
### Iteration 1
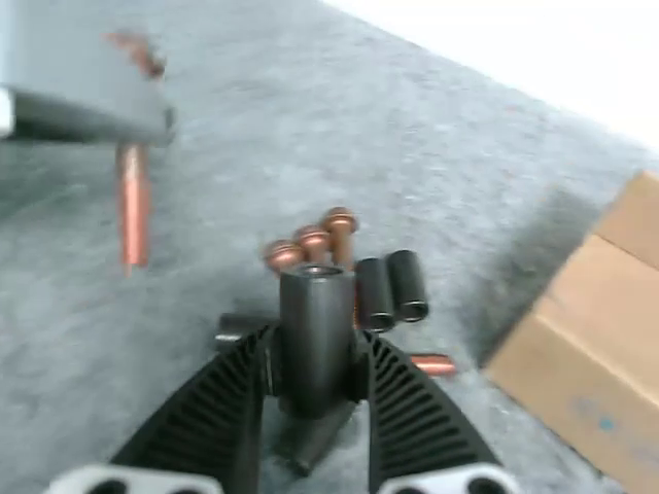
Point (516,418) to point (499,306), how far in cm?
5.9
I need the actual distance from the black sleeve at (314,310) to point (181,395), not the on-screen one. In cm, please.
3.4
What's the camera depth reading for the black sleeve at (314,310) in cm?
11.0
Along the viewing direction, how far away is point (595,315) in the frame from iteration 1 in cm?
24.3
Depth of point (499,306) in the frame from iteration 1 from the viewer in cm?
23.7

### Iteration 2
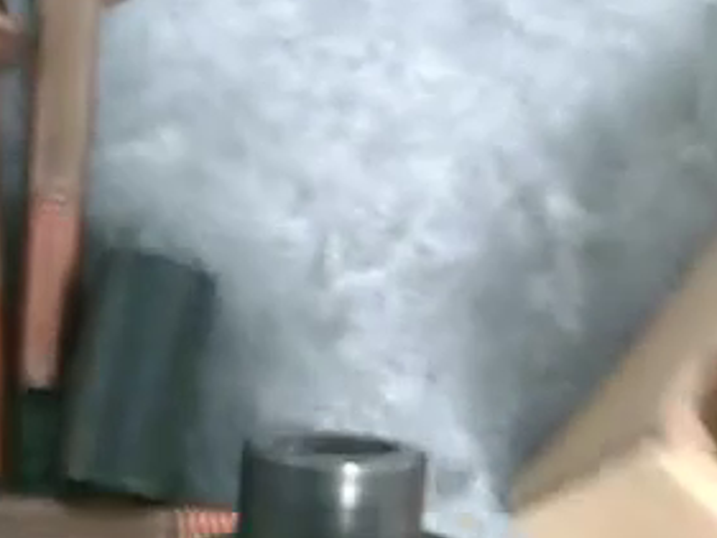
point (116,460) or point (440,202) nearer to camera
point (116,460)
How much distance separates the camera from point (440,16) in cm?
19.7
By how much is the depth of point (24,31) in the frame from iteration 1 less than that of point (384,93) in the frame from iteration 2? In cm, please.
10.6
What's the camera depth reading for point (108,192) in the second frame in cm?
17.4

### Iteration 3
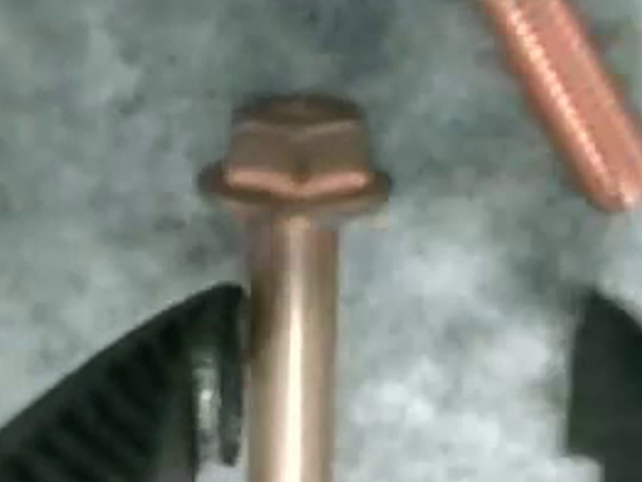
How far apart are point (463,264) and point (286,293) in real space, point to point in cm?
2.2
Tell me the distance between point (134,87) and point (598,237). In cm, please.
5.3
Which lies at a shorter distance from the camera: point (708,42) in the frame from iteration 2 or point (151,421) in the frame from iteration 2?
point (151,421) in the frame from iteration 2
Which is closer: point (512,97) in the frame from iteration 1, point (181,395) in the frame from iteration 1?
point (181,395) in the frame from iteration 1
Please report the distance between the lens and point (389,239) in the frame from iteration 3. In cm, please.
12.2
